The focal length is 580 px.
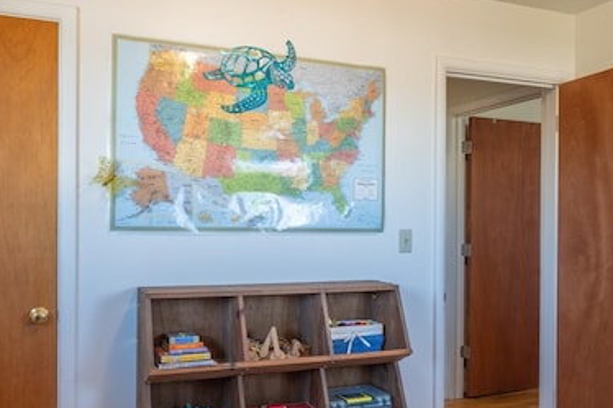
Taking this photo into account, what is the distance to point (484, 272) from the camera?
4.16 m

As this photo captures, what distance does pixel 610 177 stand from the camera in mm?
2802

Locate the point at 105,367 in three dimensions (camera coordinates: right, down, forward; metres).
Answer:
(-0.78, 0.63, 2.17)

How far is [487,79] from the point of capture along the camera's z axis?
9.88 ft

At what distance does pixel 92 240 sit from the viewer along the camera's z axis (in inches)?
84.9

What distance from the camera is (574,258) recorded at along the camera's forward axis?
299 centimetres

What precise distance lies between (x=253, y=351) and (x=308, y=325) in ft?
1.01

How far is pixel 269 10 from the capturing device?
98.3 inches

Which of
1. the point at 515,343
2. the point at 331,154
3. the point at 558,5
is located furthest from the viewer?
the point at 515,343

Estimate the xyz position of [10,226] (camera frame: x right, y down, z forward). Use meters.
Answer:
(-1.08, 0.08, 2.05)

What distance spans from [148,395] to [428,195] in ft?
5.14

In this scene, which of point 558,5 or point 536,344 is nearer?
point 558,5

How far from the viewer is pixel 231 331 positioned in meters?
2.17

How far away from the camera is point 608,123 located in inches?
111

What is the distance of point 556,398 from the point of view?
3.12 m

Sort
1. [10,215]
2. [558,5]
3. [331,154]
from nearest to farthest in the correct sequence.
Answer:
[10,215] < [331,154] < [558,5]

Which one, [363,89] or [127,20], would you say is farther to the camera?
[363,89]

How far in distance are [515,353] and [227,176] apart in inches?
116

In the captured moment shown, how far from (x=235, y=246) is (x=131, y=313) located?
0.49m

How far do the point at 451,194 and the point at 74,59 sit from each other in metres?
2.88

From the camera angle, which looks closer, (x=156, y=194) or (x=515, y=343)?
(x=156, y=194)

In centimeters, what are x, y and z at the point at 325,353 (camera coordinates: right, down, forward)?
(7, 58, 222)

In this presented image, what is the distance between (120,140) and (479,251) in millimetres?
2818
